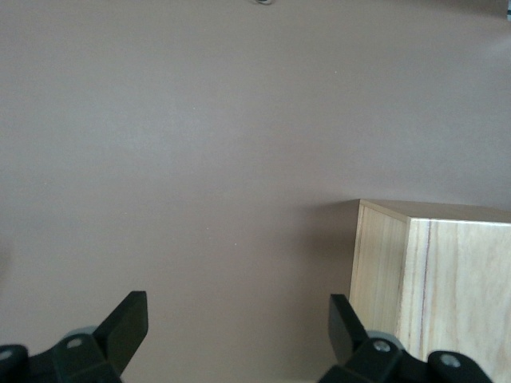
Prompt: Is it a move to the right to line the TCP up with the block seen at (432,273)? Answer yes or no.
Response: Yes

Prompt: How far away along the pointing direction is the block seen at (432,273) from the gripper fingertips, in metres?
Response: 0.264m

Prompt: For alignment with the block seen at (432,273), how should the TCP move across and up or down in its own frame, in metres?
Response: 0.256m to the right, 0.072m down

